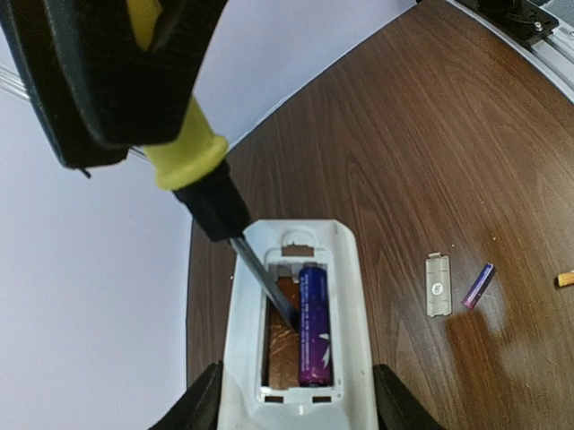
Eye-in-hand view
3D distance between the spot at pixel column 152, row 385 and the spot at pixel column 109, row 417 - 11 cm
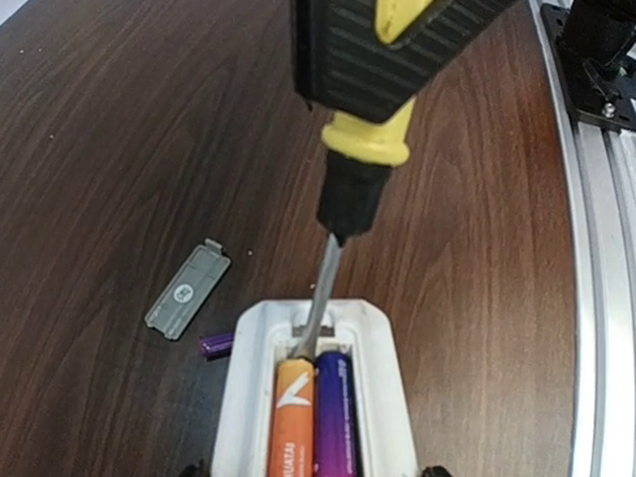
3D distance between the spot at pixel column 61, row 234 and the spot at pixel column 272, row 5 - 31 cm
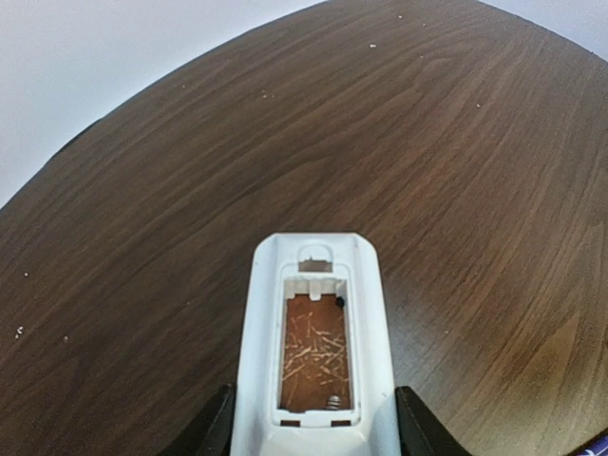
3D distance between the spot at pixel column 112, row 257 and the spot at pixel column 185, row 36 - 29 cm
